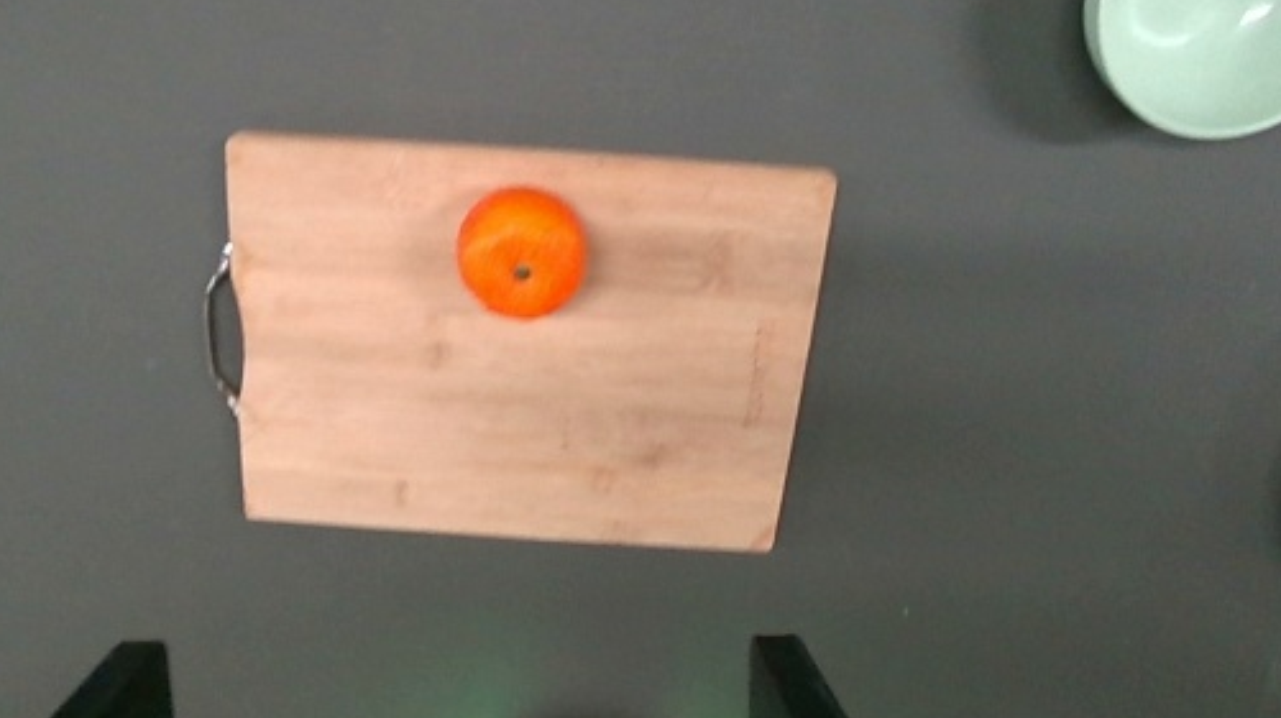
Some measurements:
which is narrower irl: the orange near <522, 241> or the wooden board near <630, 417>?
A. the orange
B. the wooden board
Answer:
A
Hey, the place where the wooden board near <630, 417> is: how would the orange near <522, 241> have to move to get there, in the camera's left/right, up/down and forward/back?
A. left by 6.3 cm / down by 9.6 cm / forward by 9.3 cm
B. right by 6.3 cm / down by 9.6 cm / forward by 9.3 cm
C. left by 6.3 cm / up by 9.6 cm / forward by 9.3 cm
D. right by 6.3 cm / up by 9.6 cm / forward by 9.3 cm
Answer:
B
